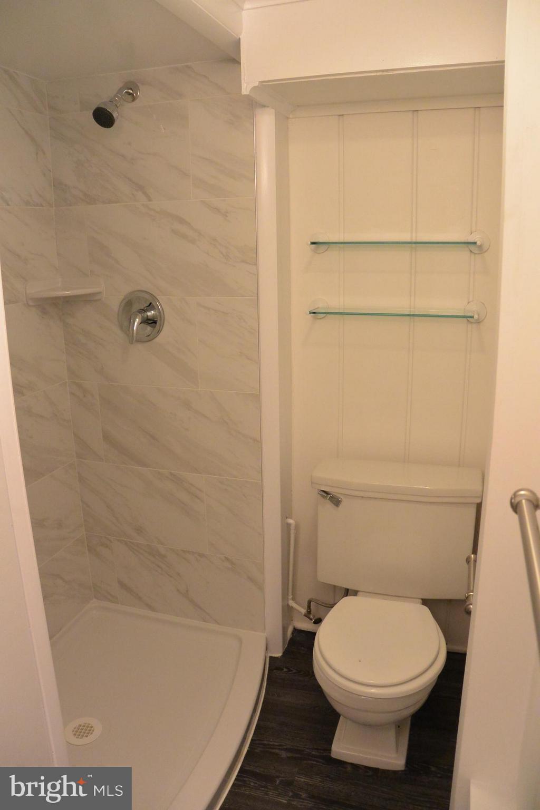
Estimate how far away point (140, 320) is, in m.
2.004
